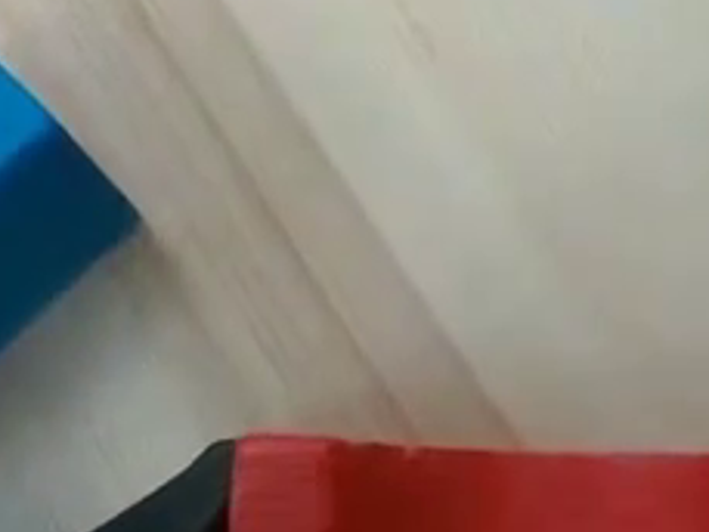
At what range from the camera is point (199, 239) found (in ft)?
0.398

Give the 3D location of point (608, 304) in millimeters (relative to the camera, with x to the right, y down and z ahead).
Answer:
(30, 5, 117)

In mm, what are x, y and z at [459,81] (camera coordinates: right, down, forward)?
(13, -23, 124)

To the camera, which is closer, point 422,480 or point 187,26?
point 422,480

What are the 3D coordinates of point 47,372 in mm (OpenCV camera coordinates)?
(-34, 12, 118)

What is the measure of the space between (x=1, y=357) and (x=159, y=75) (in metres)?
0.038

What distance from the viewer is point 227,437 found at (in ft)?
0.380

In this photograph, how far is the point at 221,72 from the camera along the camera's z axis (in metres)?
0.126

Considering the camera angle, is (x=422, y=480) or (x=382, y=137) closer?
(x=422, y=480)

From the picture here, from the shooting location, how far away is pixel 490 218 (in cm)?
12.0

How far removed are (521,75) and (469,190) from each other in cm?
1.6

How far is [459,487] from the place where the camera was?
0.089m

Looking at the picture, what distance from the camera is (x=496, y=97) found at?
124 mm

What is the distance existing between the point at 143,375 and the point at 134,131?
2.9 cm

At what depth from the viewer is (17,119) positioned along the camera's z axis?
0.310 ft

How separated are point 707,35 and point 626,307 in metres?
0.037

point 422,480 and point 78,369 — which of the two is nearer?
point 422,480

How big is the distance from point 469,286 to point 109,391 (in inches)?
1.69

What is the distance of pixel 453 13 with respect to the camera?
126 millimetres

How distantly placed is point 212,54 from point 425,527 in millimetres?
66

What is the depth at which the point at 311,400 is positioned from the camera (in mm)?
116
